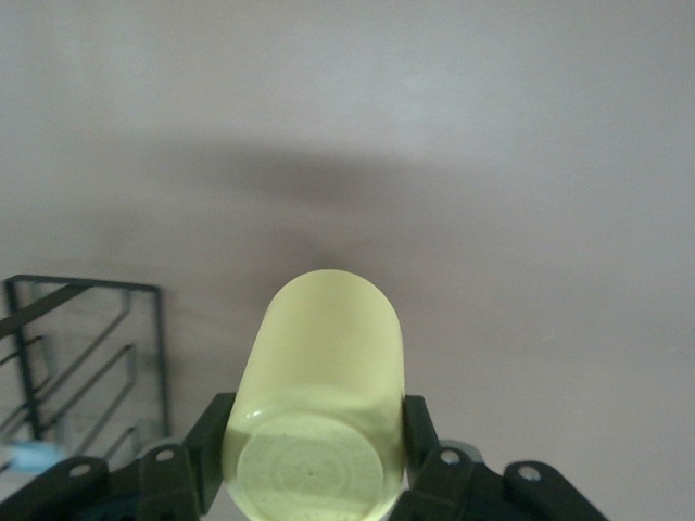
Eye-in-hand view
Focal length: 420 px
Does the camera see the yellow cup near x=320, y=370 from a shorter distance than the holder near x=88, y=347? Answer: yep
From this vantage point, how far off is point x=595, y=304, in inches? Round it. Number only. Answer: 14
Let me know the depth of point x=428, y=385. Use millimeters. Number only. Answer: 379
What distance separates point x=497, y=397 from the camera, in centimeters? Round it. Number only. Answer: 38
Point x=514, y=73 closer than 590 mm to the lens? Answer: yep
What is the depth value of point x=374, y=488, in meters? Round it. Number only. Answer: 0.12
